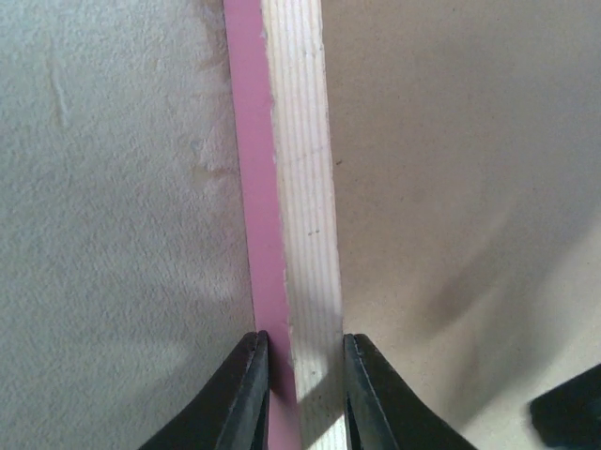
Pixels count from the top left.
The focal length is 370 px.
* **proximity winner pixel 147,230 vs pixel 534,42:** Pixel 147,230
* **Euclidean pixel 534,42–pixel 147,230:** 18.4 centimeters
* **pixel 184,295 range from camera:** 8.9 centimeters
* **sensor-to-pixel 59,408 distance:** 7.6 centimeters
